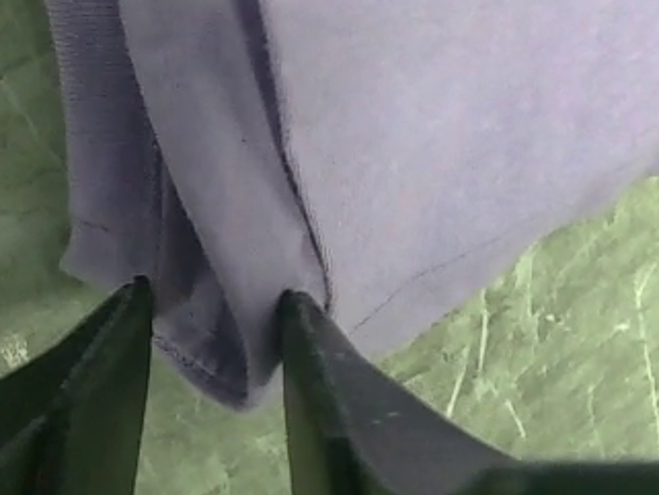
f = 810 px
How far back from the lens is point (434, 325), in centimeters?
It's about 20.8 cm away.
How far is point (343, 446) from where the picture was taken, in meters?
0.079 m or so.
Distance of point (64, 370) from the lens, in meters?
0.098 m or so.
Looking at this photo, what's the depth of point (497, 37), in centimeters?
Its depth is about 14.4 cm.
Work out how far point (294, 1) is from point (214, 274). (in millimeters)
Around 48 mm.
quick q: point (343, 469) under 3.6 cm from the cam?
no
